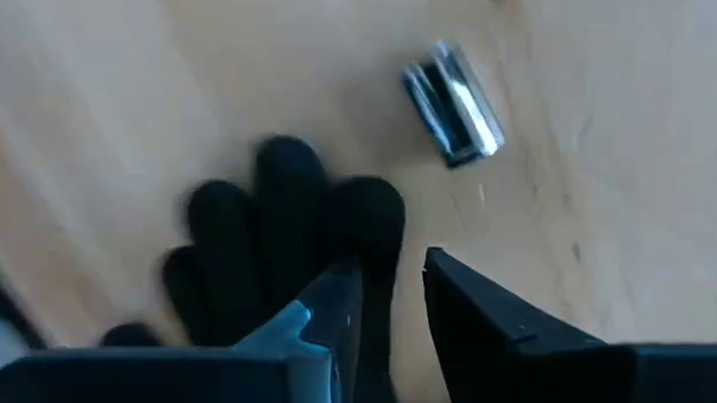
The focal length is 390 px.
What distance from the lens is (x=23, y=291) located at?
0.561 ft

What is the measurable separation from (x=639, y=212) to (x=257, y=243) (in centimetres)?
10.6

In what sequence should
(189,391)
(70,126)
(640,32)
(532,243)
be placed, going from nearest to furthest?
(189,391) → (640,32) → (532,243) → (70,126)

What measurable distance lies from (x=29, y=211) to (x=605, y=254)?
205 millimetres

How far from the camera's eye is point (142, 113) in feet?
0.406

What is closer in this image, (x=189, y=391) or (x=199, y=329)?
(x=189, y=391)

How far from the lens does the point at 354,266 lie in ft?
0.302

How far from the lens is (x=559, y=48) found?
9.1 centimetres

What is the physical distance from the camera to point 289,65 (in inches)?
4.23

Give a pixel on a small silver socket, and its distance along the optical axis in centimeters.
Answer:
[454,104], 9.5 centimeters

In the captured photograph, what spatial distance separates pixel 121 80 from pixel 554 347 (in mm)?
136

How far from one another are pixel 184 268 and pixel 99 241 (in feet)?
0.170

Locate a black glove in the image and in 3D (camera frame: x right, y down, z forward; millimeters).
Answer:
[283, 216], at (-21, 4, 109)

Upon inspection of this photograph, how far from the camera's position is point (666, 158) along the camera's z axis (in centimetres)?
9.4

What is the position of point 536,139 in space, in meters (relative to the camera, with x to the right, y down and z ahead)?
(0.046, -0.016, 0.100)

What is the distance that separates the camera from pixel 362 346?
0.115m

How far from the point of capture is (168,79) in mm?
117

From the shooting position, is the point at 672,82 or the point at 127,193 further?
the point at 127,193

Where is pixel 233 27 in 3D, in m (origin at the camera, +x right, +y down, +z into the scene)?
(-0.035, -0.049, 0.107)
